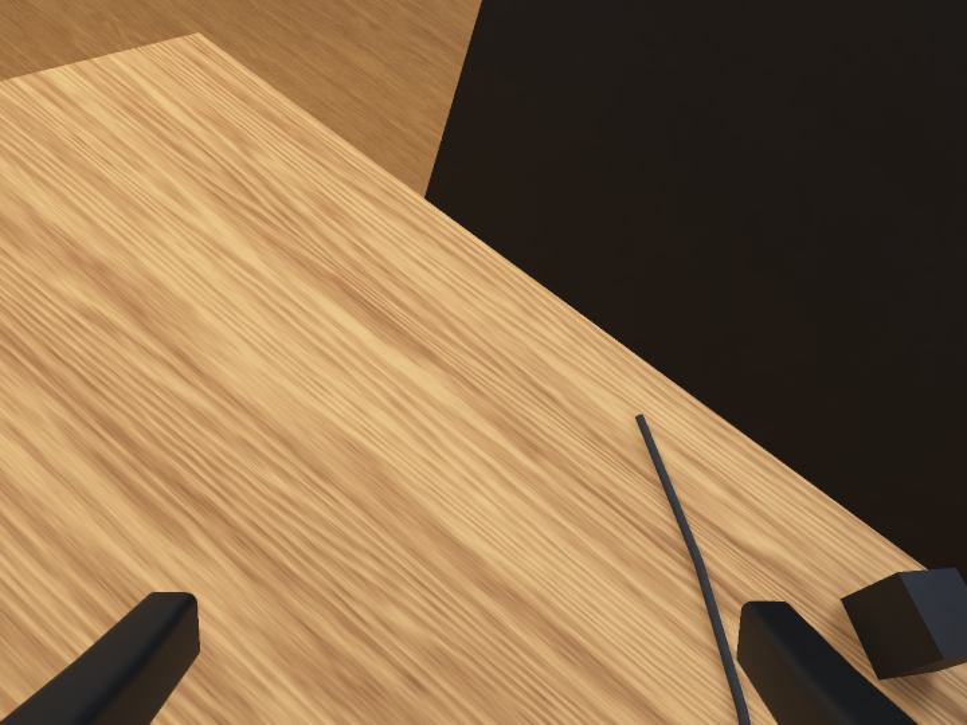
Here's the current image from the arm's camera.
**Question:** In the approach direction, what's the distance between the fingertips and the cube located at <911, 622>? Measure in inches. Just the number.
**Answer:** 4.1

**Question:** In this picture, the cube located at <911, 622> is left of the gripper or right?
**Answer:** right

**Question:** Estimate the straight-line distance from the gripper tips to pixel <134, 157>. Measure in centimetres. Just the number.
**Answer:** 27.9

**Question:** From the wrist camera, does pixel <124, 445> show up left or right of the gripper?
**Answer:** left

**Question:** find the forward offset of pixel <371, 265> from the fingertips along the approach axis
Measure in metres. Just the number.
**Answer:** 0.196

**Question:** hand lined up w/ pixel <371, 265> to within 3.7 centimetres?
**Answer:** no

